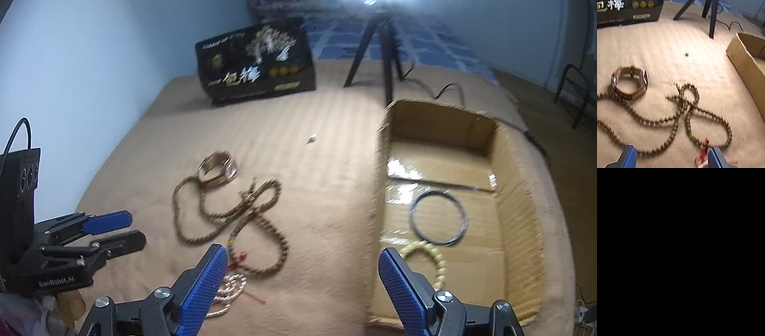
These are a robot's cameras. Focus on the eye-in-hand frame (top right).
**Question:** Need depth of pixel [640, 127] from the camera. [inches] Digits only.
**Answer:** 8.5

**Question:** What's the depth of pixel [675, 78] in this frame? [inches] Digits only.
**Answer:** 11.7

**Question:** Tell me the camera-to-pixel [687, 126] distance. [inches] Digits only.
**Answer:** 9.2

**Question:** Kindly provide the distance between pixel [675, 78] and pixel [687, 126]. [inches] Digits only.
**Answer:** 3.8

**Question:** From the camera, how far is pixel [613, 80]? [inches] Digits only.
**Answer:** 9.2

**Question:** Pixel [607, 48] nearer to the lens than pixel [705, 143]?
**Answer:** No

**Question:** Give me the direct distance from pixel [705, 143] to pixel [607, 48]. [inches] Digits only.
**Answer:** 10.0

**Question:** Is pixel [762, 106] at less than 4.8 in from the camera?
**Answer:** No

